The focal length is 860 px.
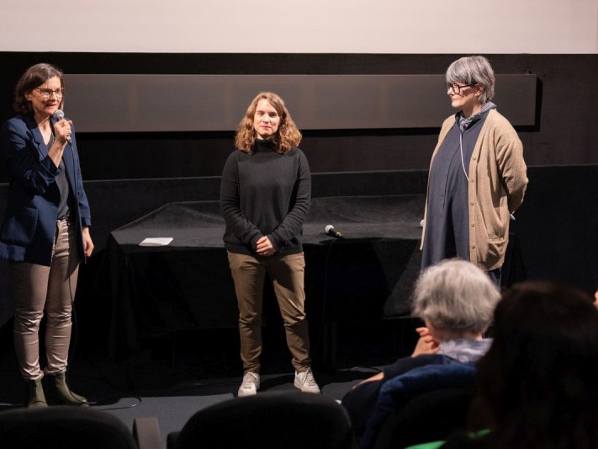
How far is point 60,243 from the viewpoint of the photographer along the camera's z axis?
357cm

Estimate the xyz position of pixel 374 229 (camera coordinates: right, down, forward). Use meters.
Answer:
(0.40, 0.03, 4.55)

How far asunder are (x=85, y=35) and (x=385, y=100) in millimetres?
1751

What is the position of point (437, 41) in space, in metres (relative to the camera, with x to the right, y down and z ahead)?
(0.83, -1.09, 5.11)

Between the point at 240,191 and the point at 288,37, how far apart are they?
4.92 ft

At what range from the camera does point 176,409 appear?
12.5 feet

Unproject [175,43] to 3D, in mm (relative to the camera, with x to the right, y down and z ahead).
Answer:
(-688, -1006, 4759)

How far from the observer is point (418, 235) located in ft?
14.2

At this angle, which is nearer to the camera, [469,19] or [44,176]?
[44,176]

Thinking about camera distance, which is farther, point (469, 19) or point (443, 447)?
point (469, 19)

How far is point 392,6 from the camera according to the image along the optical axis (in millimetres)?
5007

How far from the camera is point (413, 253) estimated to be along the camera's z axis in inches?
167

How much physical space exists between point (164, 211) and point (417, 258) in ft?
4.54

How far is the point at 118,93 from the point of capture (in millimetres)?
4716

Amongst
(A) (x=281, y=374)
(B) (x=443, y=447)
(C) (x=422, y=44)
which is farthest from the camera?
(C) (x=422, y=44)

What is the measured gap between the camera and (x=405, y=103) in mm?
5089

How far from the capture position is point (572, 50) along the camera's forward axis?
5326 mm

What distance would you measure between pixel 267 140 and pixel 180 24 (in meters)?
1.33

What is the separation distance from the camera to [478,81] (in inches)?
134

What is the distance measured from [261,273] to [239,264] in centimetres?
11

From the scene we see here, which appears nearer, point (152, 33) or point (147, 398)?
point (147, 398)

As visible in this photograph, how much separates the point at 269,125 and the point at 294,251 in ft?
1.86

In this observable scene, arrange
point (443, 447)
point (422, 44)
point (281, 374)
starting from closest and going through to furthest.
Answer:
point (443, 447) < point (281, 374) < point (422, 44)
